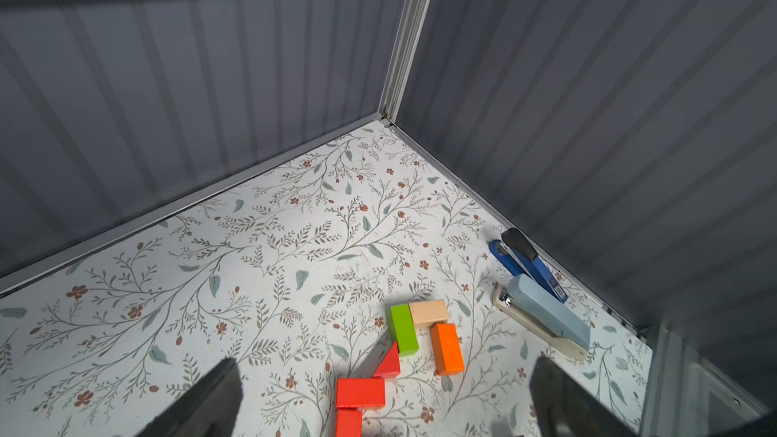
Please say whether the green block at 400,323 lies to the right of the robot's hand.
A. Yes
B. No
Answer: A. Yes
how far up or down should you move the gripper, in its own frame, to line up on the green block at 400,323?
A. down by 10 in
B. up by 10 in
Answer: A. down by 10 in
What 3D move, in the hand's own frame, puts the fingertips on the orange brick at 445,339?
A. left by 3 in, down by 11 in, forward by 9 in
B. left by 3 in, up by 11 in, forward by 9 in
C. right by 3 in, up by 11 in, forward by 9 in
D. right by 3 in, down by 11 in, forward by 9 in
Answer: D. right by 3 in, down by 11 in, forward by 9 in
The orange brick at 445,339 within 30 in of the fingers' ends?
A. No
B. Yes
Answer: B. Yes
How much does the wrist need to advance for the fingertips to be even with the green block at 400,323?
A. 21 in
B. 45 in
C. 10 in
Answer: C. 10 in
